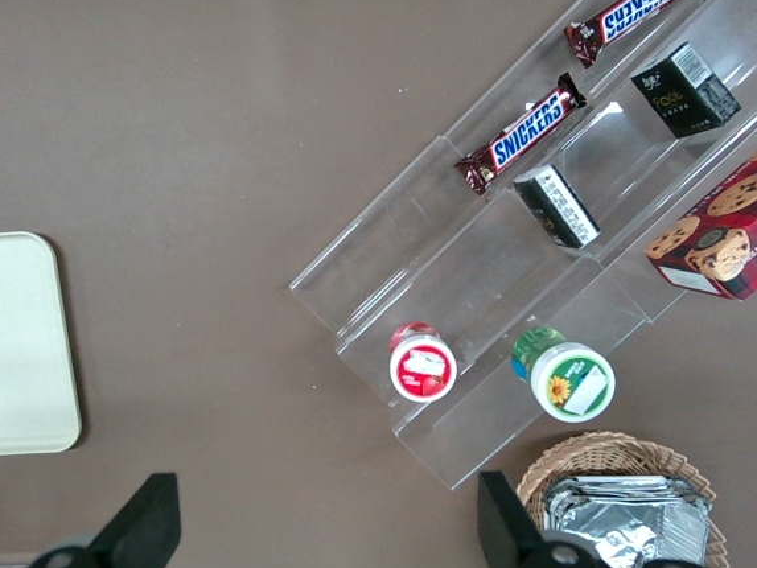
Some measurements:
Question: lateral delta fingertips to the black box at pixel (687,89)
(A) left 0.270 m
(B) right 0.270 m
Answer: B

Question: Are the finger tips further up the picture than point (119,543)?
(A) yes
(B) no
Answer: A

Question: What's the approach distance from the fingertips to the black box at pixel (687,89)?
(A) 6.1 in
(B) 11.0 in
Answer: B

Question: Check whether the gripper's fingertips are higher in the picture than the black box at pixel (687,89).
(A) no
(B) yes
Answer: A

